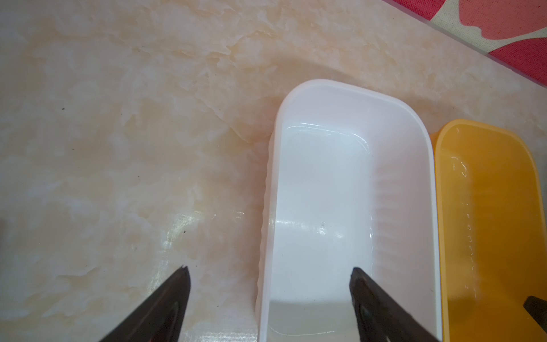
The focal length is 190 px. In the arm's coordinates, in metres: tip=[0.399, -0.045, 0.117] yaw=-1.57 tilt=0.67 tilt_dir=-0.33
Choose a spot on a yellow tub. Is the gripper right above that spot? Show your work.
Yellow tub: pixel (493, 244)
Spot straight below the gripper: (242, 238)
Offset right in the picture: about 0.327 m
Offset up in the picture: about -0.019 m
Picture right, in the arm's axes = (cos(yaw), sin(yaw)) = (cos(-1.57), sin(-1.57)) = (0.001, -1.000)
Picture up, in the arm's axes = (-sin(yaw), cos(yaw)) = (1.000, 0.001)
Move = offset right * picture right + offset up * picture up = 0.327 * (0.001, -1.000) + (-0.019) * (1.000, 0.001) = (-0.019, -0.327) m
Target = tip + move = (0.399, -0.045) + (-0.019, -0.327) = (0.380, -0.372) m
Length of the move = sqrt((-0.019)^2 + (-0.327)^2) = 0.328 m
Lined up (within 0.02 m)? 0.328 >= 0.02, so no
